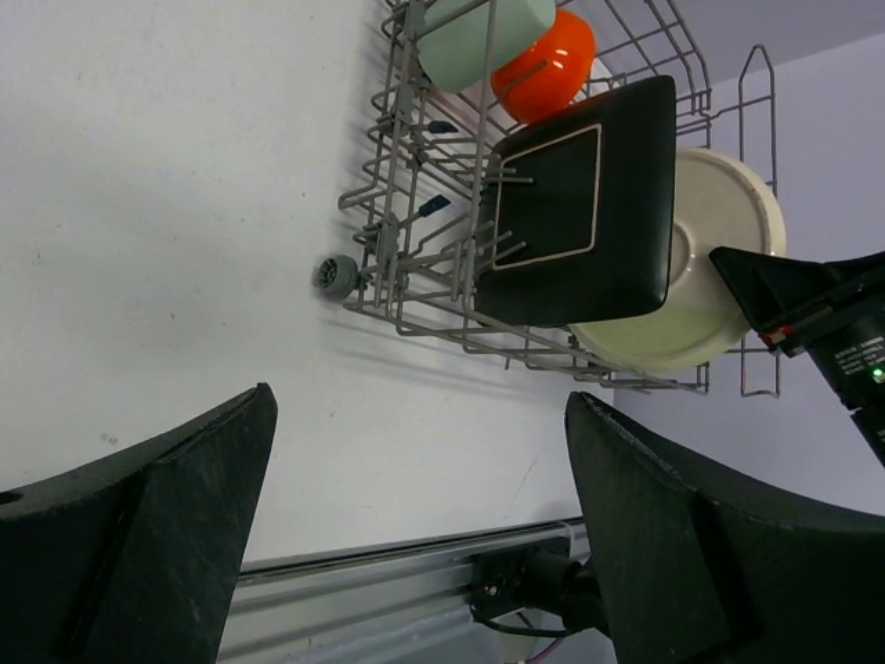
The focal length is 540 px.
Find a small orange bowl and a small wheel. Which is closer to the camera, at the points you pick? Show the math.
Small orange bowl: at (542, 79), depth ~ 50.3 cm
Small wheel: at (339, 270), depth ~ 40.6 cm
Compare the depths: 40.6 < 50.3
Closer: small wheel
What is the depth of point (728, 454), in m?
0.777
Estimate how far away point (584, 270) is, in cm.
40.0
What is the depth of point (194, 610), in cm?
10.1
